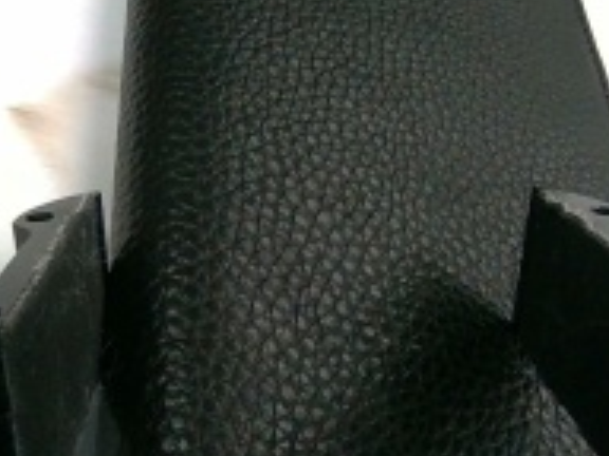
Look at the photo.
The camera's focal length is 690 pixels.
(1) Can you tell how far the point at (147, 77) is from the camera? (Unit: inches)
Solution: 4.3 in
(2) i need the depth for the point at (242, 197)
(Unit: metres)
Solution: 0.099 m
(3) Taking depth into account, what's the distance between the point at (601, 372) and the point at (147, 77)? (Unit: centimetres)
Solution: 7.7 cm
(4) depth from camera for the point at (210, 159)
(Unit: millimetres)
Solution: 100 mm
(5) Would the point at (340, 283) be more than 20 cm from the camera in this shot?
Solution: no
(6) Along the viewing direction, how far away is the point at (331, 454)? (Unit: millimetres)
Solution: 84 mm
